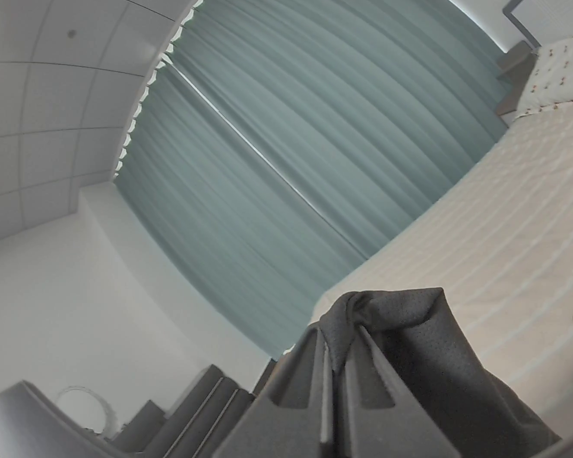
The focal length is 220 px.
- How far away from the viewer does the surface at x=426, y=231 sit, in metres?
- 0.851 metres
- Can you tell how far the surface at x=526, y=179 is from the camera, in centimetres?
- 43.1 centimetres
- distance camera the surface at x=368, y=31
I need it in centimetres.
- 104.7 centimetres
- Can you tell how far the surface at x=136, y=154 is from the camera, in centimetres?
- 218.6 centimetres
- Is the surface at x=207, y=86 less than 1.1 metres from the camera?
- no
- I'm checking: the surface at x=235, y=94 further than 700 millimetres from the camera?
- yes
